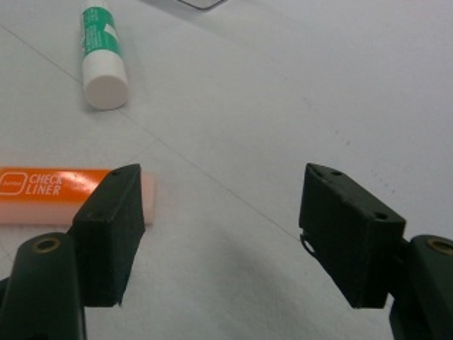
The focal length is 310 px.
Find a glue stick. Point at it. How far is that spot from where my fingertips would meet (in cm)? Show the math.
Where the fingertips would meet: pixel (219, 187), depth ≈ 11.2 cm
Glue stick: pixel (104, 75), depth ≈ 17.1 cm
Ahead = object depth - fingertip depth = 17.1 - 11.2 = 5.9 cm
Right of the fingertips ≈ -5.9 cm
Down from the fingertips ≈ -5.9 cm
Distance = √(ahead² + right² + down²) = √(5.9² + (-5.9)² + (-5.9)²) = 10.2 cm
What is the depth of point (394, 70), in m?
0.215
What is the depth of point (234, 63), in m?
0.218
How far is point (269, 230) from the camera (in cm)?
14.3
